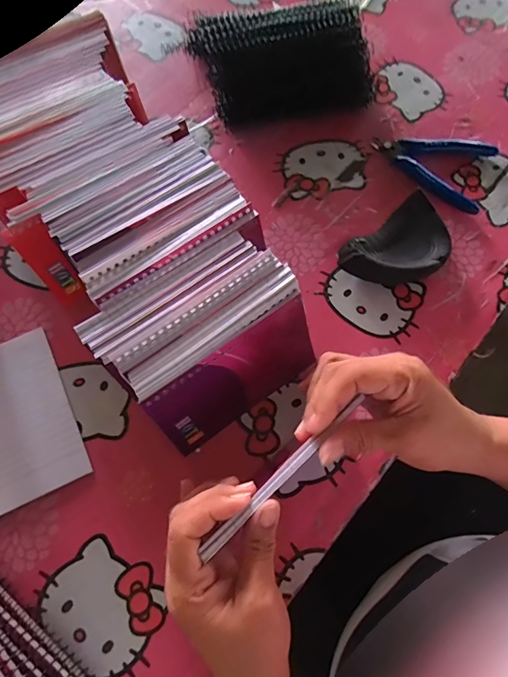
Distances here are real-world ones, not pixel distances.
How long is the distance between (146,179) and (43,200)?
0.254 feet

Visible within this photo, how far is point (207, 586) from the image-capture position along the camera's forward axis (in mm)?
217

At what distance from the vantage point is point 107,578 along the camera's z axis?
282 millimetres

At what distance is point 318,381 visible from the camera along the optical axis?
10.18 inches

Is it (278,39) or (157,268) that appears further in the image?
(278,39)

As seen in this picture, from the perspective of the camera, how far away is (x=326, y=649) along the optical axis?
37.2 centimetres

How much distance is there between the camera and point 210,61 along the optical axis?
415 millimetres

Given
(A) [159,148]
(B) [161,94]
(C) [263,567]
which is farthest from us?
(B) [161,94]

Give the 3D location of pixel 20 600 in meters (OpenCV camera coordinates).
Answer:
(-0.160, 0.180, 0.276)

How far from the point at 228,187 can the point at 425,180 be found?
0.685ft

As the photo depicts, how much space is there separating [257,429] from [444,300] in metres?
0.202

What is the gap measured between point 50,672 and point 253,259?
0.289 metres

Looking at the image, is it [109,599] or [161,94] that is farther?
[161,94]

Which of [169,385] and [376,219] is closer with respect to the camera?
[169,385]

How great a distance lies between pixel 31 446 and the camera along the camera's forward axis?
1.015 ft

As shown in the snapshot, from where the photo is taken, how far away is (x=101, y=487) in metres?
0.303

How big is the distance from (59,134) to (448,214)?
35.2cm

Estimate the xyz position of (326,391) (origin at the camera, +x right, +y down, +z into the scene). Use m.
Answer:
(0.043, 0.031, 0.237)

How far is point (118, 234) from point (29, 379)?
142 millimetres

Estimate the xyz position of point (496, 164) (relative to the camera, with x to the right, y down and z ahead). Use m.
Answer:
(0.245, -0.176, 0.410)

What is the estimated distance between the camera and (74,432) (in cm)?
31.5

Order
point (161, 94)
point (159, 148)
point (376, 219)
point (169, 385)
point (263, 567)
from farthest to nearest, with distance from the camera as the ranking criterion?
point (161, 94) → point (376, 219) → point (159, 148) → point (169, 385) → point (263, 567)

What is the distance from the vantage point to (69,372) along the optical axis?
33.3 centimetres
